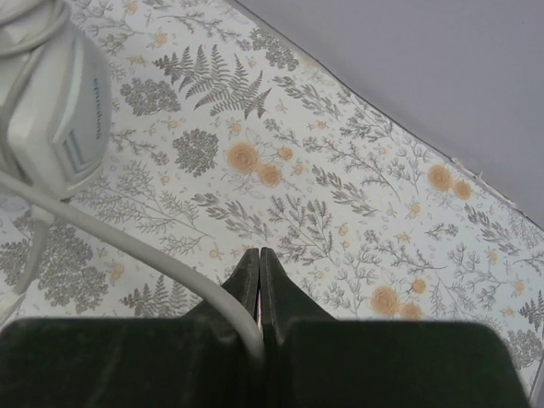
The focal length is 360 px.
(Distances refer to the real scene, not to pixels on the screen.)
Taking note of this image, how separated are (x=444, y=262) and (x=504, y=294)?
106mm

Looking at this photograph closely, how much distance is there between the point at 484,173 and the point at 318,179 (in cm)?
26.7

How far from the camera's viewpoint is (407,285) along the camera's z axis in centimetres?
48.5

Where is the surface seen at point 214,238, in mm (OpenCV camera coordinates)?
(-70, 42, 437)

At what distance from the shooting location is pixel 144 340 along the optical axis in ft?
0.105

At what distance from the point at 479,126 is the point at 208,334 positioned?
54.5cm

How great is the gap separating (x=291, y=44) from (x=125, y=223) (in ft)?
1.118

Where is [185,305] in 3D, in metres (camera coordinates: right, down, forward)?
(-0.100, 0.117, 0.412)

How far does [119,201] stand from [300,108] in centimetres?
26.8

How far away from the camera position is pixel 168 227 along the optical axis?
42.7 cm

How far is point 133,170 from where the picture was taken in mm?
431

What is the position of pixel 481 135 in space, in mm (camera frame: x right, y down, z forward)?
(287, -93, 498)

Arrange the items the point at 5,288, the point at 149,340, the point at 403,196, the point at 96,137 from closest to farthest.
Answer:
the point at 149,340 → the point at 96,137 → the point at 5,288 → the point at 403,196

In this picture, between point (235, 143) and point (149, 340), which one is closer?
point (149, 340)

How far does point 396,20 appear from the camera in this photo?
0.431 metres

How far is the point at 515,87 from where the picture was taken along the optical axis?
1.367 ft

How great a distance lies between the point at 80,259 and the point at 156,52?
0.278 m

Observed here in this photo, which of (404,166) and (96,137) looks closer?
(96,137)

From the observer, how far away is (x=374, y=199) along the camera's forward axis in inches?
19.72

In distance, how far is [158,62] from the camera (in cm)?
46.9

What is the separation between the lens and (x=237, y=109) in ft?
1.580

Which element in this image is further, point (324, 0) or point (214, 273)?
point (324, 0)

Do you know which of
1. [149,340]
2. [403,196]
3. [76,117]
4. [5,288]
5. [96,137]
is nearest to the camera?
[149,340]
